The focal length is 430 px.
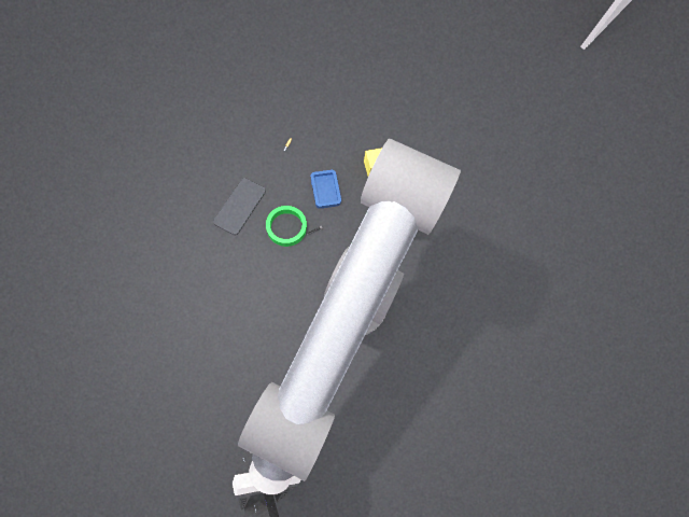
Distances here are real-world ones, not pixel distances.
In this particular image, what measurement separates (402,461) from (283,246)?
21.14 inches

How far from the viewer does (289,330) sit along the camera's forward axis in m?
0.96

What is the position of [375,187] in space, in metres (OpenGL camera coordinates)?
(0.044, 0.102, -0.618)

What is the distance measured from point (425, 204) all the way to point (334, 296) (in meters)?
0.19

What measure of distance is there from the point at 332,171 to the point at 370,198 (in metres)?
0.46

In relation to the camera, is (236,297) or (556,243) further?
(556,243)

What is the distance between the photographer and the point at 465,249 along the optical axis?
41.18 inches

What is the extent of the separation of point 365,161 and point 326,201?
0.15 m

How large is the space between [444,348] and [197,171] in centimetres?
73.0

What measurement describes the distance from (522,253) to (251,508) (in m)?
0.81

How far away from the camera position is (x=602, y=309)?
101.9 centimetres

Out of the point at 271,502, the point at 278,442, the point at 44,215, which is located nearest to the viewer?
the point at 278,442

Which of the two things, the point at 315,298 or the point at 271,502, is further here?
the point at 315,298

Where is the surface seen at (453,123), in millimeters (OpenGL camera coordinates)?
(295, 365, -1158)

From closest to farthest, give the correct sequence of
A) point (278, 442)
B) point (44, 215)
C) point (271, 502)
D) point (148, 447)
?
point (278, 442)
point (271, 502)
point (148, 447)
point (44, 215)

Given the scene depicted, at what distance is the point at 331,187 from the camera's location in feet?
3.52

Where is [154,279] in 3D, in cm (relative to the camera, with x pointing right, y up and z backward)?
(-43.2, -4.8, -97.6)

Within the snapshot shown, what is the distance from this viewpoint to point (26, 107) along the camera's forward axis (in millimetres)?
1094

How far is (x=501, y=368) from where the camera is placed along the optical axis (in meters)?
0.96

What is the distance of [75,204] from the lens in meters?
1.02

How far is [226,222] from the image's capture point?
102.1 centimetres

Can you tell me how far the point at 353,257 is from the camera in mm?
635

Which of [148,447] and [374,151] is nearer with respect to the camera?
[148,447]
